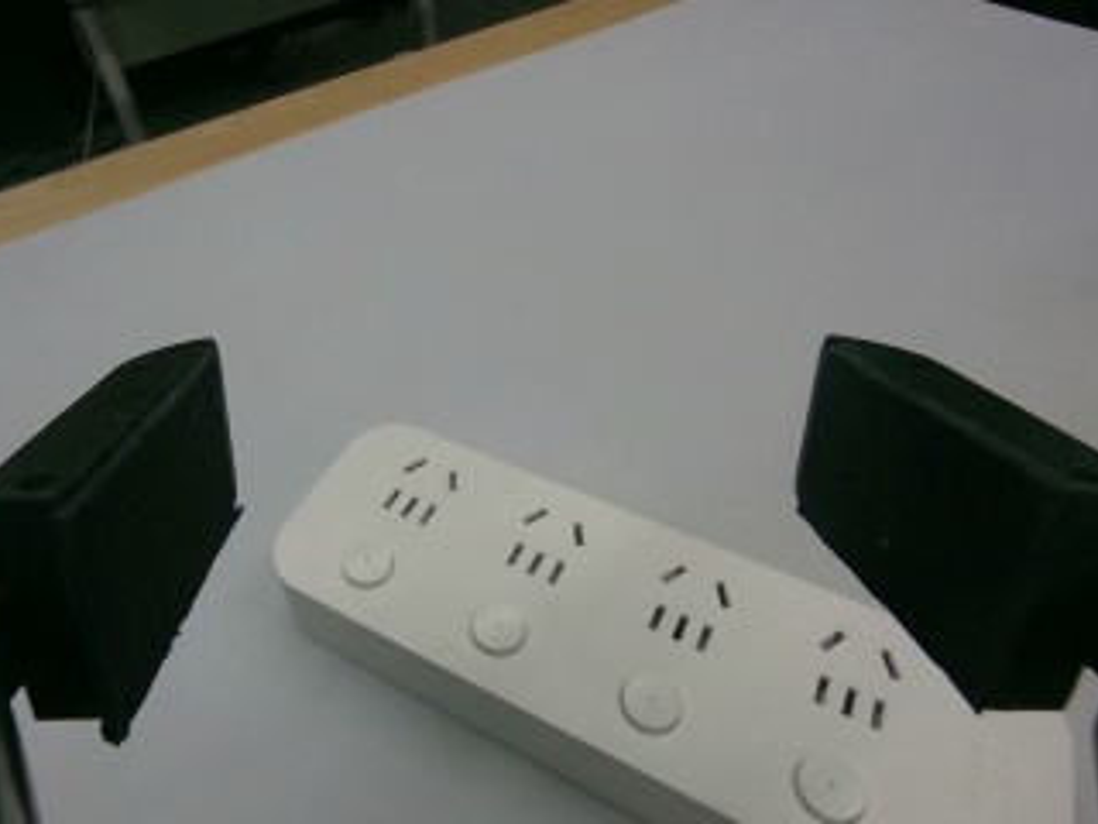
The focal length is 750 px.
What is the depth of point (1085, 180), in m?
0.37
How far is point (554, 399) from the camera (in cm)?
29.4
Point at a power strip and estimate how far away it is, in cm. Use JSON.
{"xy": [708, 688], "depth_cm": 18.6}
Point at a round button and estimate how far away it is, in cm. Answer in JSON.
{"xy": [828, 781], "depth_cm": 16.9}
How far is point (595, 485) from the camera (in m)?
0.27
